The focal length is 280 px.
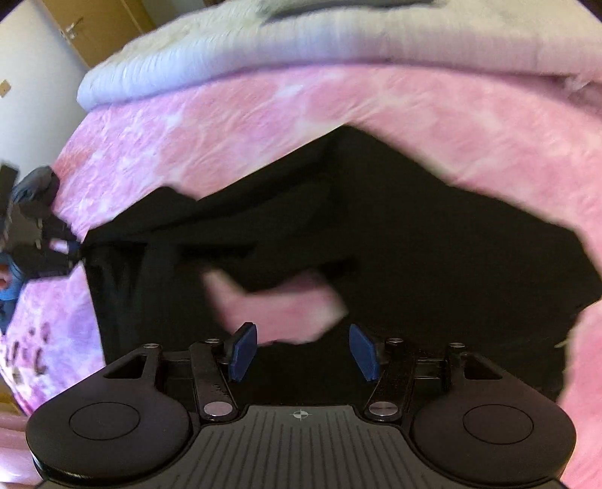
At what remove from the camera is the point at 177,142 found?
0.494m

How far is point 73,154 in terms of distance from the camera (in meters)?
0.635

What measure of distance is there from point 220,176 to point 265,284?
207 millimetres

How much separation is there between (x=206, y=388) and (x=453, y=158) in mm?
392

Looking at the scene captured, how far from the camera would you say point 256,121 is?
44.9 centimetres

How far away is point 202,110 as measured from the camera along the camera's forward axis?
0.515m

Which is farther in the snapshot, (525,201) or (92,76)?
(92,76)

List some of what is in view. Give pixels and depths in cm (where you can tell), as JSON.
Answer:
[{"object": "white ribbed blanket", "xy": [263, 56], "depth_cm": 48.3}, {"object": "pale wall", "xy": [29, 87]}, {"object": "wooden door", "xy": [87, 26]}]

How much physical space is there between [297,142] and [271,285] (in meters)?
0.229

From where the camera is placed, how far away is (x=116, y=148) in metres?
0.571

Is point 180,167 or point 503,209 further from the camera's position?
point 180,167

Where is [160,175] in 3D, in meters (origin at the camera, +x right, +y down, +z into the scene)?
(-0.250, -0.164, 0.468)

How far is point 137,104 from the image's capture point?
637mm

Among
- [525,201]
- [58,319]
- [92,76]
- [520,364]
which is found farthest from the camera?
[92,76]

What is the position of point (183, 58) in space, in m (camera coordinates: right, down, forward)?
(-0.268, -0.498, 0.512)

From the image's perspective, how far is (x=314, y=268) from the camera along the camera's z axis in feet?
0.999

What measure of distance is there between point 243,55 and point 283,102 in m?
0.195

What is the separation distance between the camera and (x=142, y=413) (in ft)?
0.164
